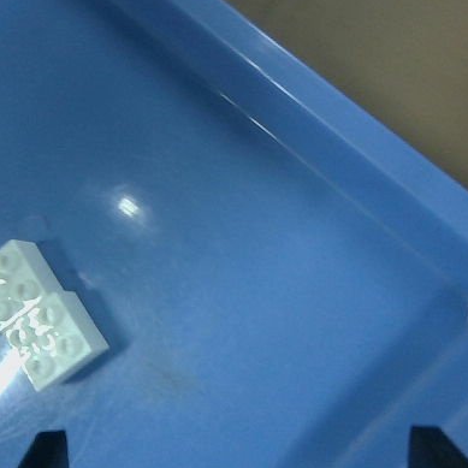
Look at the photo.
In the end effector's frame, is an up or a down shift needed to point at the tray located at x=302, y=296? up
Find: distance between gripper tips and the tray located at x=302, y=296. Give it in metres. 0.089
